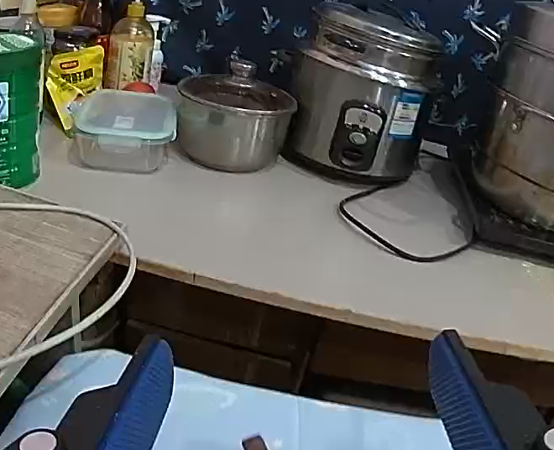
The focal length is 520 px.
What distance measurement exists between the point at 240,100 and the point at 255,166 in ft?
0.358

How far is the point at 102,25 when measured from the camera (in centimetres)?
88.2

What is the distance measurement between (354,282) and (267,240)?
0.402 feet

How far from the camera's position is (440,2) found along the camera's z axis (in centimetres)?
91.8

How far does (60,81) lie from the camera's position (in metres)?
0.796

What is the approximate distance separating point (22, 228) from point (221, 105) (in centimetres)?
34.8

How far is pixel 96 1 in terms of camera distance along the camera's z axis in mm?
870

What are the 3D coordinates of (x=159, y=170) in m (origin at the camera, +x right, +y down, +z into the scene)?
(-0.176, -0.081, 0.753)

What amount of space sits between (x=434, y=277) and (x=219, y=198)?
0.310 m

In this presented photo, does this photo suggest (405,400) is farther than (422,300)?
Yes

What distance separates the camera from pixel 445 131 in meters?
1.062

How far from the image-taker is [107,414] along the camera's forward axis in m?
0.087

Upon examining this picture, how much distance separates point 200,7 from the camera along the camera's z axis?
1.037 meters

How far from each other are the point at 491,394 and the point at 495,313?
0.556 metres

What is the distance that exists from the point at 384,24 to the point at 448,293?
0.418 meters

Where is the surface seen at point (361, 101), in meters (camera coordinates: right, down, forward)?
(0.127, -0.187, 0.757)

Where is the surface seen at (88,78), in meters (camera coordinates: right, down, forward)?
(-0.328, -0.250, 0.826)

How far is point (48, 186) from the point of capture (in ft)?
2.124

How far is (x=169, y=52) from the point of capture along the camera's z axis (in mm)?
1107

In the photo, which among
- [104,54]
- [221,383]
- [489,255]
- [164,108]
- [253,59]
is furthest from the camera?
[253,59]

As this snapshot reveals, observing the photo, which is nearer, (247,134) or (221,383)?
(221,383)

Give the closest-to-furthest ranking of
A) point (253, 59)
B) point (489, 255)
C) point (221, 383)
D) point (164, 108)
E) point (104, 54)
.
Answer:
point (221, 383) → point (489, 255) → point (164, 108) → point (104, 54) → point (253, 59)

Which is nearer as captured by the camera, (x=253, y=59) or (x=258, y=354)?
(x=258, y=354)
